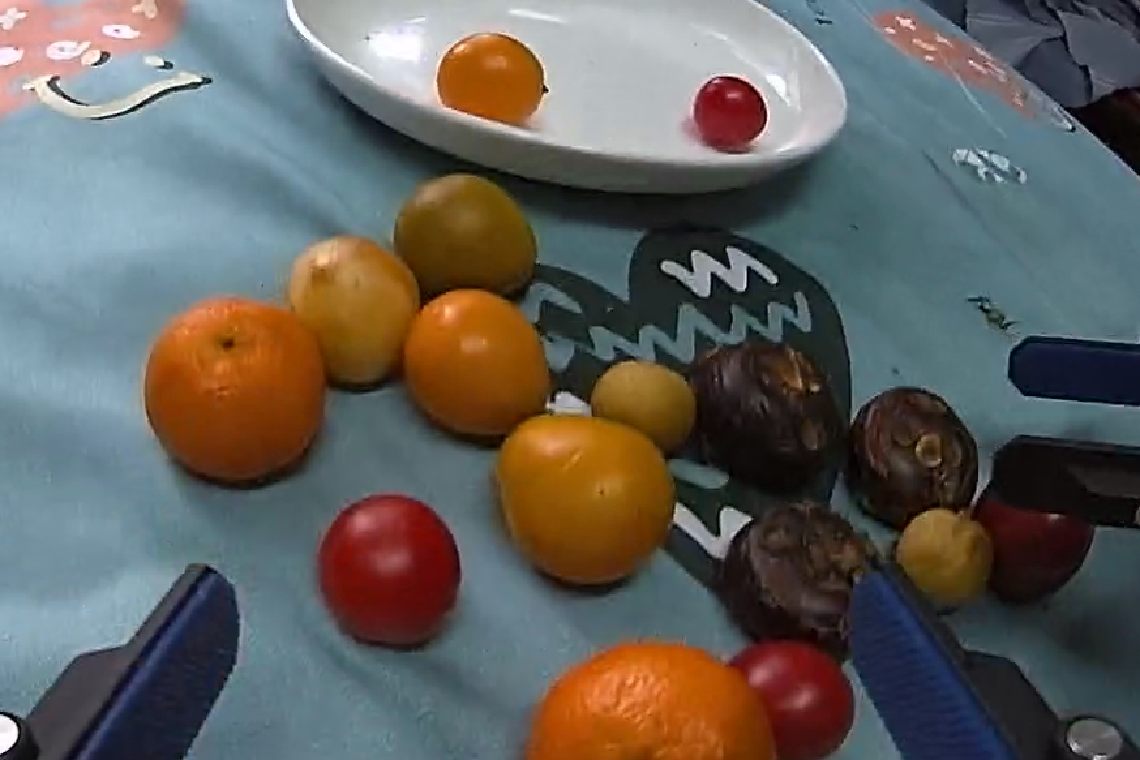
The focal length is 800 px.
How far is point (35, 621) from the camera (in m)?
0.143
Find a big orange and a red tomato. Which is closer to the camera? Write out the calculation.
Big orange: pixel (652, 759), depth ≈ 11.9 cm
Red tomato: pixel (391, 558), depth ≈ 15.2 cm
Compare the depths: 11.9 < 15.2
Answer: big orange
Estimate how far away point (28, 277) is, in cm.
20.7
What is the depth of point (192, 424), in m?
0.165
